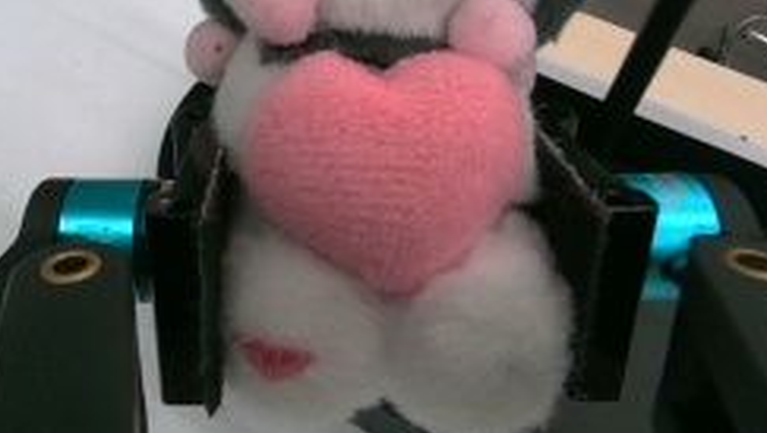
Q1. Compared to 50 mm, is the pink heart wider?
A1. nope

Q2. Say the depth of the plush toy. [millimeters] Number only.
A2. 79

Q3. distance from camera to the pink heart, in millimeters? Number only.
A3. 72

